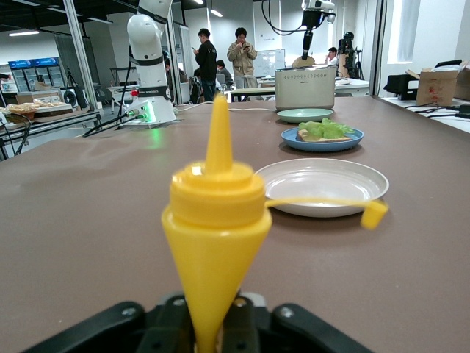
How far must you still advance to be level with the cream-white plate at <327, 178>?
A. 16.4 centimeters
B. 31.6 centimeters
B
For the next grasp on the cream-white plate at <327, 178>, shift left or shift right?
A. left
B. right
B
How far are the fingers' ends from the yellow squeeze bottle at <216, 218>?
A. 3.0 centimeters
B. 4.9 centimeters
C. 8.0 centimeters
C
